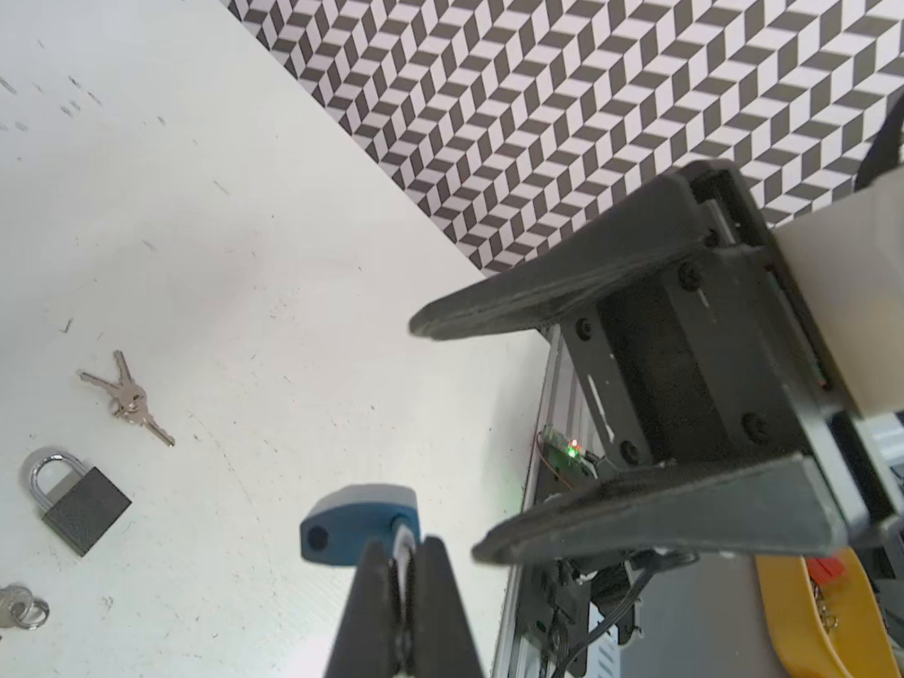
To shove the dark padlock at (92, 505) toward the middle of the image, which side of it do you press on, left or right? left
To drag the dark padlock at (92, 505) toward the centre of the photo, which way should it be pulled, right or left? right
